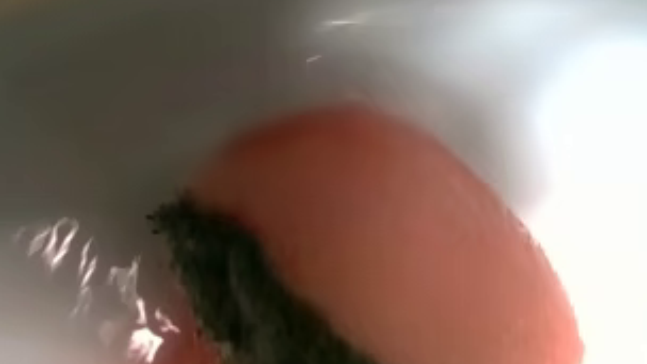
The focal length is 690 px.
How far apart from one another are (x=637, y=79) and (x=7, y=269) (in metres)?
0.09

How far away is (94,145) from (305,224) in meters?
0.03

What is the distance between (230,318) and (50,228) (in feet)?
0.09

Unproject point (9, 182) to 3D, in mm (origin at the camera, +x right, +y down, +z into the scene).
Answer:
(-39, 0, 84)

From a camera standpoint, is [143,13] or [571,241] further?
[571,241]

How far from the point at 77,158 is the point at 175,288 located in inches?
0.86

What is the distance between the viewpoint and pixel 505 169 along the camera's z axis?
9.4cm

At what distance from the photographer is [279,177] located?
8.7 cm

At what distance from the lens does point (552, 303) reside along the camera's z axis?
0.10 m

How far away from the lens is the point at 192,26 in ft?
0.26

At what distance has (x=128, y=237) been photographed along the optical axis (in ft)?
0.30

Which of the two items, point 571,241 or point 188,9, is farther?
point 571,241

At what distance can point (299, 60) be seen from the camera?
83 mm

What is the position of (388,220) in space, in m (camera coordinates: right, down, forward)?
(0.008, 0.005, 0.087)

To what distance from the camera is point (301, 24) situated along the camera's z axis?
0.266 ft

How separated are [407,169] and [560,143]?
0.073ft

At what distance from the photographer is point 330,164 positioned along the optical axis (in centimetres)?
8.6

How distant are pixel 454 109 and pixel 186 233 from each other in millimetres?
37

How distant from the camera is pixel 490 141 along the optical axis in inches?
3.60

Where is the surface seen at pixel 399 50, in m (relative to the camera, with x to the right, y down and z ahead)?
(0.009, -0.016, 0.084)

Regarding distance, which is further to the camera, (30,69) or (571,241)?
(571,241)
